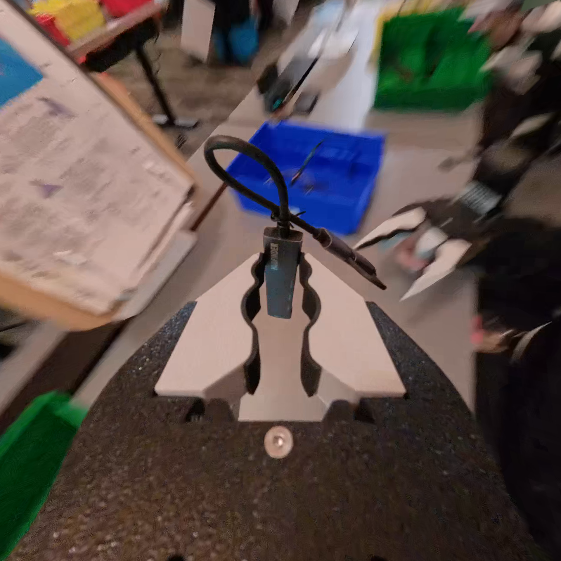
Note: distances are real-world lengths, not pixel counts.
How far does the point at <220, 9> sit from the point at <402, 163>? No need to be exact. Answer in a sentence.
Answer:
A string stretched from the point at <402, 163> to the point at <220, 9> would measure 322 cm.
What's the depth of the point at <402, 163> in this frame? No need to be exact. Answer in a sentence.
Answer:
From the viewpoint of this photo, the point at <402, 163> is 60 cm away.
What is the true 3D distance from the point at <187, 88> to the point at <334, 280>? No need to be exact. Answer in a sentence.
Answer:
The distance from the point at <187, 88> to the point at <334, 280> is 349 cm.
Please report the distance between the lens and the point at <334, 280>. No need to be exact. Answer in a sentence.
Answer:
Looking through the camera, the point at <334, 280> is about 11 cm away.
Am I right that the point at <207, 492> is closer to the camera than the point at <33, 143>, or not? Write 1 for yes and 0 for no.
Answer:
1
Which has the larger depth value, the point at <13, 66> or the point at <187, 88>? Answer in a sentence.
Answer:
Checking the point at <13, 66> against the point at <187, 88>, the farther from the camera turns out to be the point at <187, 88>.
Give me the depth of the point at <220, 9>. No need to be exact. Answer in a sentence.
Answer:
The z-distance from the camera to the point at <220, 9> is 242 cm.
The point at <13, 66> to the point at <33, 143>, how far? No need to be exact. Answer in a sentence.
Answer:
In the real scene, the point at <13, 66> and the point at <33, 143> are separated by 9 cm, point to point.
